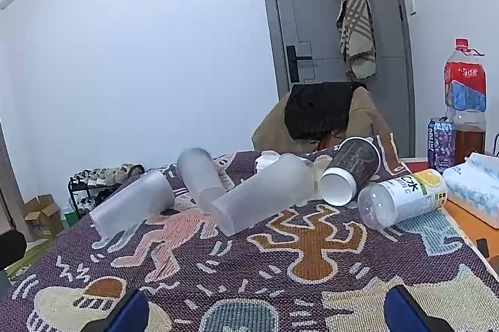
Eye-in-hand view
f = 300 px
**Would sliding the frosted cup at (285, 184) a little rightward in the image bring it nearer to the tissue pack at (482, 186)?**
yes

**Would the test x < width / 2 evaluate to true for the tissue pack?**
no

